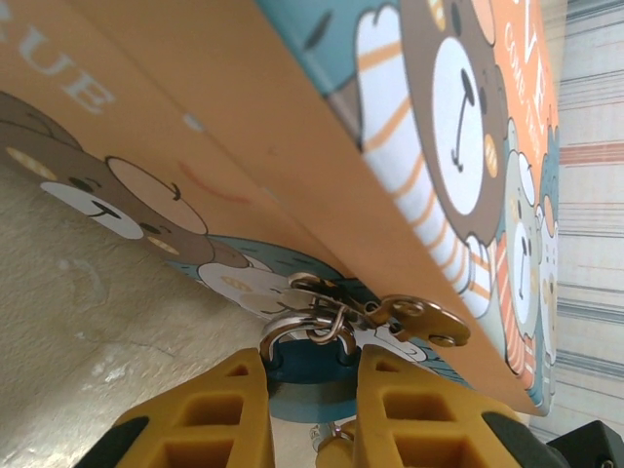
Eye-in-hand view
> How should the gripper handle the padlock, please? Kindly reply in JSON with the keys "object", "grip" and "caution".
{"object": "padlock", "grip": "hold the body gently but firmly between both fingers", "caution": "avoid pulling hard, as this could strain the latch or drag the box"}
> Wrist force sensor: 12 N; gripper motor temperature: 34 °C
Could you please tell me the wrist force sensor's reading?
It reads 12 N.
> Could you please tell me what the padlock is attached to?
The padlock hangs from the metal latch on the orange box decorated with cartoon bears.
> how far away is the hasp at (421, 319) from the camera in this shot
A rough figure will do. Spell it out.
seven centimetres
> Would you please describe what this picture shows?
A yellow and black gripper is positioned around a blue padlock that hangs from the metal latch of an orange box decorated with cartoon animals.
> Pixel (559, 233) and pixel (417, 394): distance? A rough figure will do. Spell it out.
sixty centimetres
